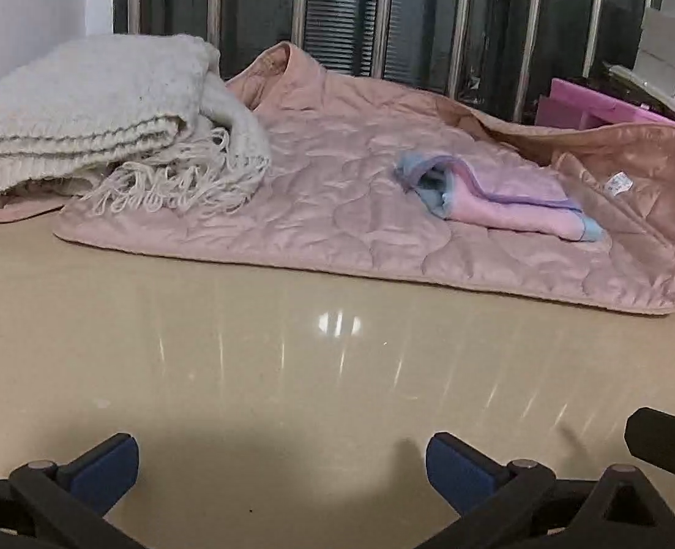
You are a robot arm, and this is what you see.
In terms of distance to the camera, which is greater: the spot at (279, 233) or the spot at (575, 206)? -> The farther one is the spot at (575, 206).
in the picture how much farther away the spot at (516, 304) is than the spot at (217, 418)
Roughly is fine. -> It's 10 cm deeper.
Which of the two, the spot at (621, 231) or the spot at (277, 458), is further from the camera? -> the spot at (621, 231)
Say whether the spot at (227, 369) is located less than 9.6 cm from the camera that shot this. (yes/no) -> No
